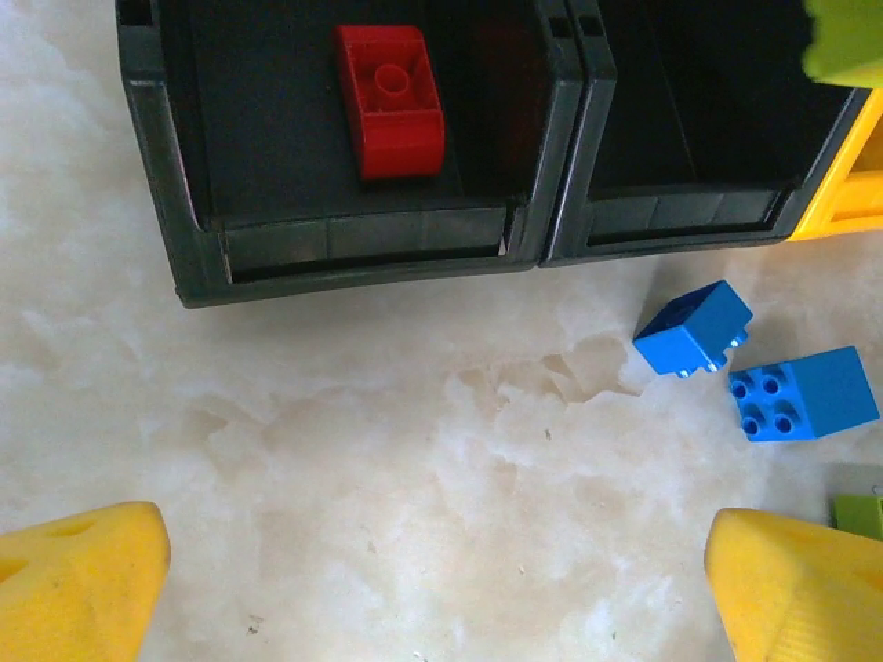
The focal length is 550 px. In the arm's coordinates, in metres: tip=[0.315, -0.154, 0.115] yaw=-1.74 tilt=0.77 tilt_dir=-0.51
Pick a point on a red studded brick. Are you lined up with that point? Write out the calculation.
Red studded brick: at (391, 101)
Going straight down, the gripper lands at: (345, 506)
Offset right in the image ≈ 0.006 m
Offset up in the image ≈ 0.144 m
Image right, in the arm's axes = (cos(yaw), sin(yaw)) = (cos(-1.74), sin(-1.74)) = (-0.168, -0.986)
Image up, in the arm's axes = (-sin(yaw), cos(yaw)) = (0.986, -0.168)
Move = offset right · image right + offset up · image up = 0.006 · (-0.168, -0.986) + 0.144 · (0.986, -0.168) = (0.141, -0.030) m
Target = tip + move = (0.315, -0.154) + (0.141, -0.030) = (0.456, -0.184) m
Distance to move = √(0.141² + (-0.030)²) = 0.144 m
Lined up (within 0.02 m)? 0.144 ≥ 0.02, so no
